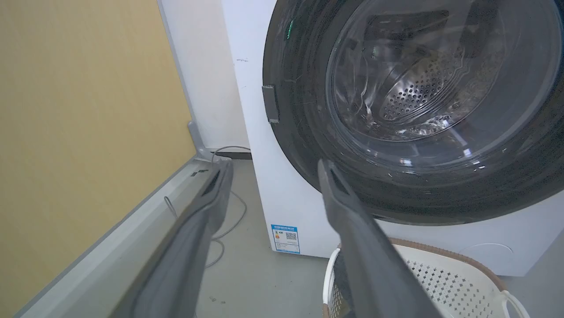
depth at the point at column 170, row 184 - 99.3 centimeters
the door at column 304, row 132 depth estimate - 38.3 centimeters
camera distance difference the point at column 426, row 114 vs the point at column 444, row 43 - 6.1 centimeters
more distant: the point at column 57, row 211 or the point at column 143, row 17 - The point at column 143, row 17
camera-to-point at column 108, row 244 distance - 72.3 centimeters
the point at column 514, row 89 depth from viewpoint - 31.4 centimeters
